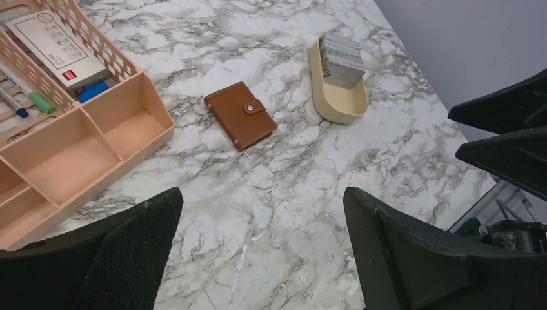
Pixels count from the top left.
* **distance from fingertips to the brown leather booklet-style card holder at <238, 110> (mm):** 328
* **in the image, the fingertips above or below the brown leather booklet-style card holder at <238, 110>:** below
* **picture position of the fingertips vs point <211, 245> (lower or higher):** higher
